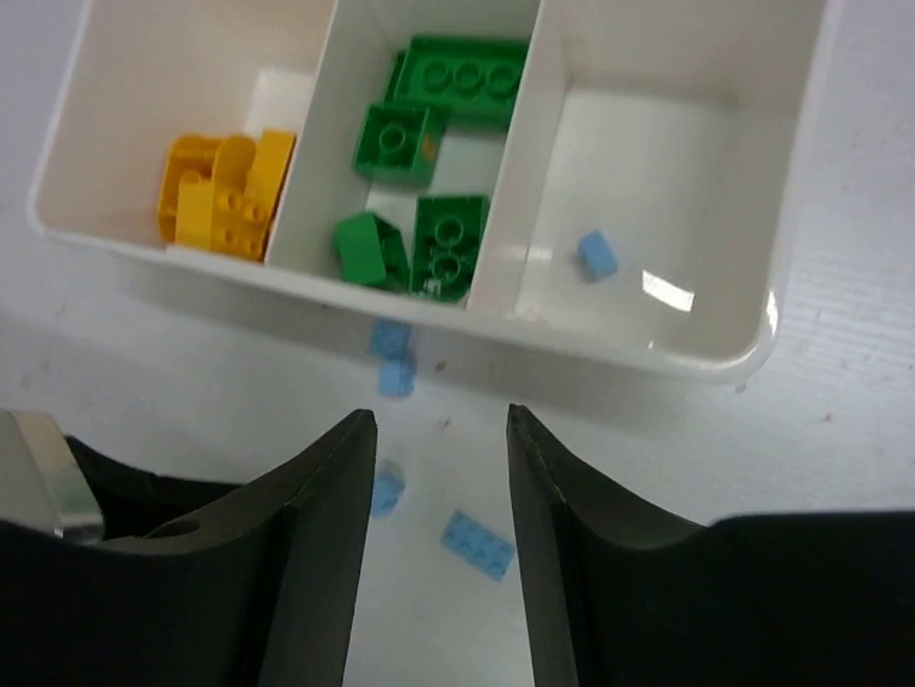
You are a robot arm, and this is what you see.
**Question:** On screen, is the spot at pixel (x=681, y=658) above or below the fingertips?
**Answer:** In the photo, the spot at pixel (x=681, y=658) is below the fingertips.

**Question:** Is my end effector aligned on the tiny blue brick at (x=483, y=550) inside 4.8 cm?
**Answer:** No.

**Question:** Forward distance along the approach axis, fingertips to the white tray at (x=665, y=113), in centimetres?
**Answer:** Approximately 15.3 cm.

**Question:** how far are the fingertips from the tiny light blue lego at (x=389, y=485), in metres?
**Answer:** It's 0.123 m.

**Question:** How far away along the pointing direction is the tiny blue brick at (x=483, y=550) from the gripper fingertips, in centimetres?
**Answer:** The tiny blue brick at (x=483, y=550): 1.0 cm.

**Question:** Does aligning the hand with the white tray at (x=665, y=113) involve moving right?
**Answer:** Yes.

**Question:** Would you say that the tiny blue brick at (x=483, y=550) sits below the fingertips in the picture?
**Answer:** Yes.

